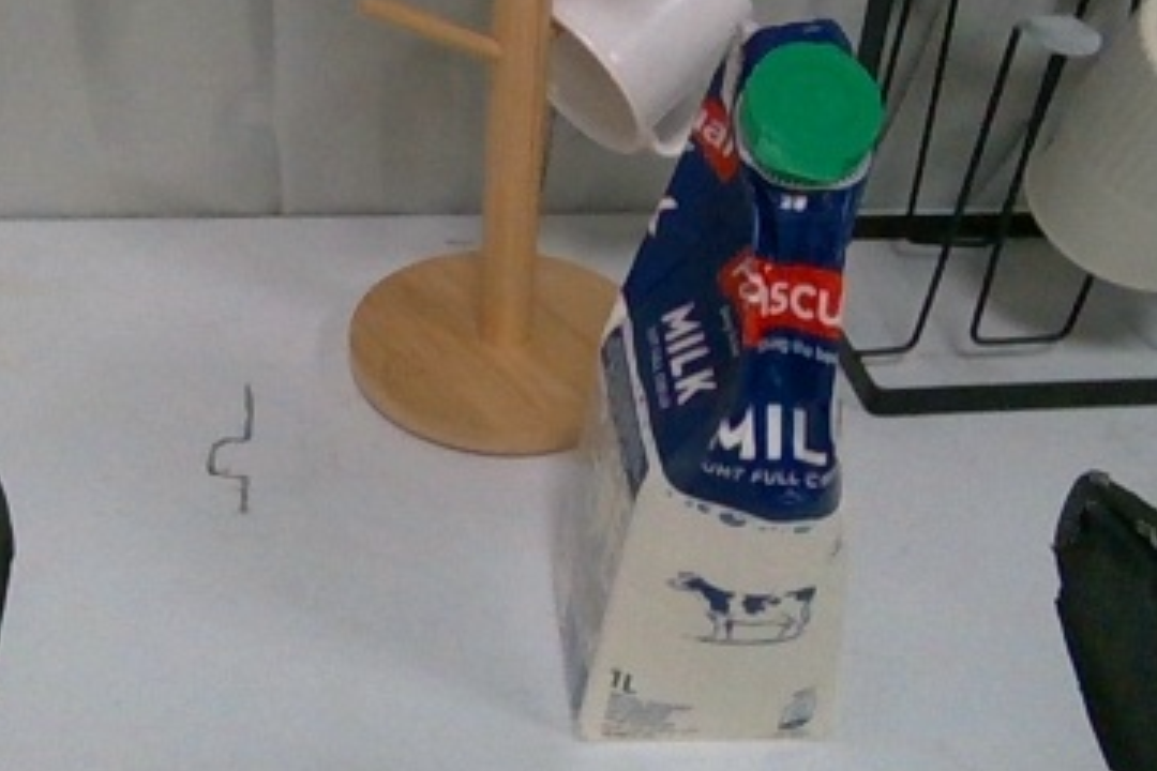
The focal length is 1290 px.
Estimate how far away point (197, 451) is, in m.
0.478
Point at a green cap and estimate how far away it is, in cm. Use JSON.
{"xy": [811, 97], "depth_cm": 27.5}
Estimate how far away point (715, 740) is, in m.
0.369
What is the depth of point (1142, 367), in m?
0.517
